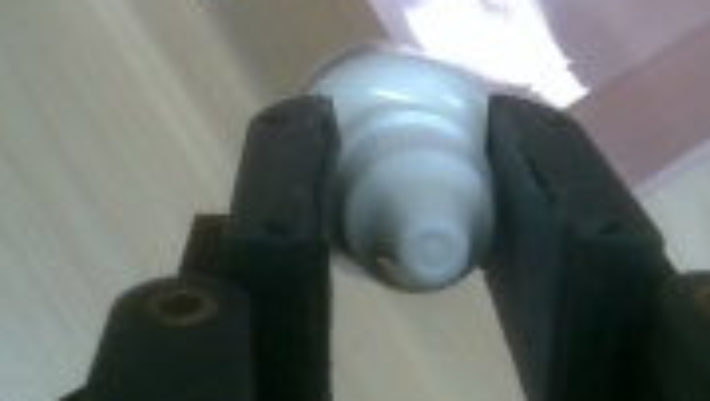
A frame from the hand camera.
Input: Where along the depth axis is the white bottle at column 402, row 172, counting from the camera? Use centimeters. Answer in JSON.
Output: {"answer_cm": 9.5}
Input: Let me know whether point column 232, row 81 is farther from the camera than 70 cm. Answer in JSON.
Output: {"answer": false}
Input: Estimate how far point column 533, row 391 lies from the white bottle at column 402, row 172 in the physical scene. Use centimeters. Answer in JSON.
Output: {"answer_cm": 2.6}
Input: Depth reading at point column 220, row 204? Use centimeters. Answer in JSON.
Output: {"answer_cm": 30.5}
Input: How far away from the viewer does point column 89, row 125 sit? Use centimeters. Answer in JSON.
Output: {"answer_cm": 30.1}
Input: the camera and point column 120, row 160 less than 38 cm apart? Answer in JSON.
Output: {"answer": true}
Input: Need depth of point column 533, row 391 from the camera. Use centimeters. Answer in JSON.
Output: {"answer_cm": 8.4}
